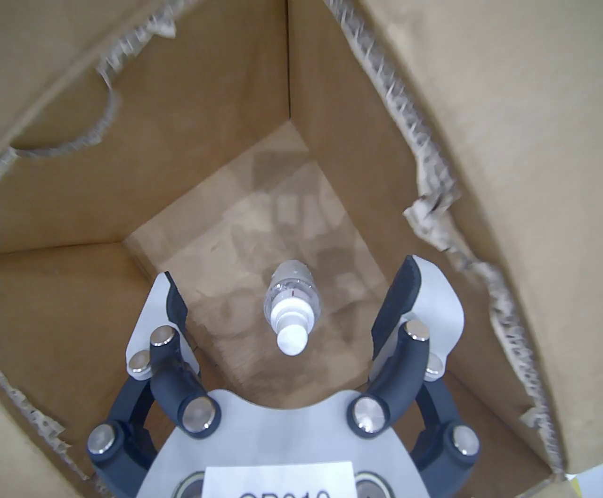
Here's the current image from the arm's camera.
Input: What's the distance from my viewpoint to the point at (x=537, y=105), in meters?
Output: around 0.070 m
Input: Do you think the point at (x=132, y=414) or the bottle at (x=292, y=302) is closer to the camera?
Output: the point at (x=132, y=414)
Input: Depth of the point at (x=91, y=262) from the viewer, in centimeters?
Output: around 19.0 cm
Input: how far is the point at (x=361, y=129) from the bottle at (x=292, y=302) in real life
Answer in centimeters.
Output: around 10.1 cm
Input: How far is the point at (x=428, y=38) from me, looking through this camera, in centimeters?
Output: around 7.2 cm
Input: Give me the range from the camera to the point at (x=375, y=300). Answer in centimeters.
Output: around 24.5 cm
